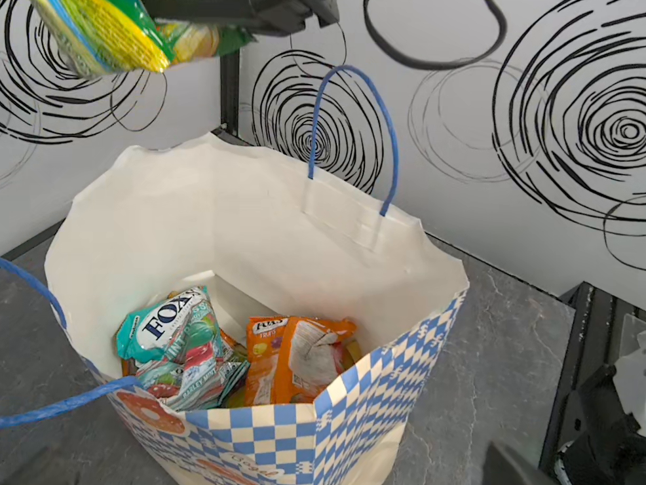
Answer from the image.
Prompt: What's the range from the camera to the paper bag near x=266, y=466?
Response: Its depth is about 257 mm.

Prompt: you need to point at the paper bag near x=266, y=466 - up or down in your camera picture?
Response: I'd say down.

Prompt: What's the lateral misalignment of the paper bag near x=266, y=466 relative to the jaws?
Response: My estimate is 5 mm to the left.

